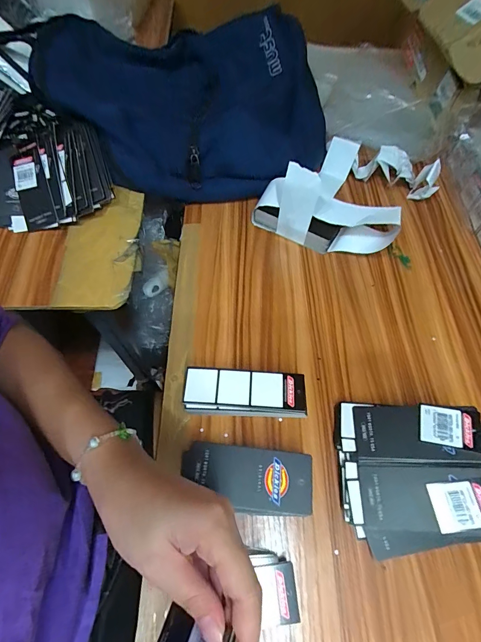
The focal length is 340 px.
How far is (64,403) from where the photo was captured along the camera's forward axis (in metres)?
0.247

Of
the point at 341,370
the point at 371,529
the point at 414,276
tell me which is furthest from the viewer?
the point at 414,276

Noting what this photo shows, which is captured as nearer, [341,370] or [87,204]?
[341,370]

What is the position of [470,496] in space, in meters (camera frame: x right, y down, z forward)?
(0.193, 0.148, 0.287)

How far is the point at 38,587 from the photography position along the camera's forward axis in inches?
8.29

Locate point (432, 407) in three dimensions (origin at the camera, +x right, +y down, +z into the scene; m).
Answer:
(0.181, 0.082, 0.324)

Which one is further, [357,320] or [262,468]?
[357,320]

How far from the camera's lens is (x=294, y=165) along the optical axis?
382 mm

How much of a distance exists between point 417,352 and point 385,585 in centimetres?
23.0

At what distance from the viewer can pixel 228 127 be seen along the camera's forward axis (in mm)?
459

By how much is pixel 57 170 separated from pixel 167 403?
35.3 cm

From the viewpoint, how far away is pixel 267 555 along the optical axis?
281 millimetres

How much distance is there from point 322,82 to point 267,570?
717 mm

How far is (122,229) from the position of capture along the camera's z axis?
460 millimetres

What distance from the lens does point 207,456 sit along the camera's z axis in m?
0.299

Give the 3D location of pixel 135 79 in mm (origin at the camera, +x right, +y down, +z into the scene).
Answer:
(-192, -438, 619)

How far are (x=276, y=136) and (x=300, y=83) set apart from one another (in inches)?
5.40

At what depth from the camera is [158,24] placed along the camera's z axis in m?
0.775

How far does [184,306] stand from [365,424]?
24.1 centimetres

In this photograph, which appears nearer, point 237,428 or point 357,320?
point 237,428

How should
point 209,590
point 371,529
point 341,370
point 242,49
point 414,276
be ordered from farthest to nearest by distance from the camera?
point 242,49, point 414,276, point 341,370, point 371,529, point 209,590

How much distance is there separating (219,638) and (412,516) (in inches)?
7.76

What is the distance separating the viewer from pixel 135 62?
1.837ft
